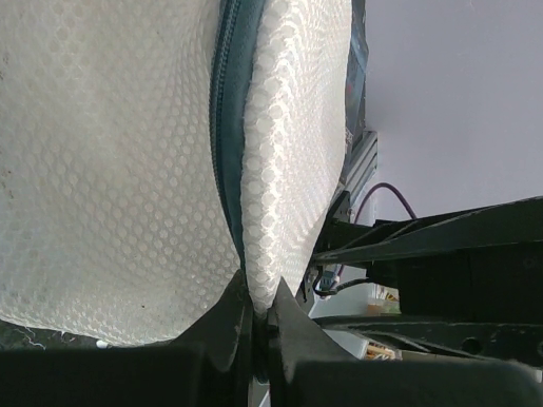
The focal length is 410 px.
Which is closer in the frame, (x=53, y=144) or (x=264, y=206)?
(x=264, y=206)

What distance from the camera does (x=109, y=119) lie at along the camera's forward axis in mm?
148

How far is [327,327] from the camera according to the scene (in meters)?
0.223

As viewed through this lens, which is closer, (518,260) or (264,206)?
(264,206)

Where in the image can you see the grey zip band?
[230, 124]

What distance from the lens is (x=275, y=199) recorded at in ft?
0.329

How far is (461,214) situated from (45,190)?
19.9 centimetres

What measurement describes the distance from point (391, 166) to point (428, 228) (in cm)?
65.5

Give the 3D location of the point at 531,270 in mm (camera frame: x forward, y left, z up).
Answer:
(204, -131, -34)

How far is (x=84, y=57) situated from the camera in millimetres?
144

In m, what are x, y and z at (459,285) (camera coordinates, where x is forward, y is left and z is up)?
(0.231, -0.107, -0.047)

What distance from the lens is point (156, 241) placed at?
0.152 meters

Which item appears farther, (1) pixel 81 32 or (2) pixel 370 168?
(2) pixel 370 168

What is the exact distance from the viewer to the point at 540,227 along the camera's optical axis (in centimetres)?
19.6

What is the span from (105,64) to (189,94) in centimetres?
3.2

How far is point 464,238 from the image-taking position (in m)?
0.212

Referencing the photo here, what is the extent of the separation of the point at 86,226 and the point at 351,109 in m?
0.505

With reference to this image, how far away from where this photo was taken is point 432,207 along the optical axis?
0.852 meters
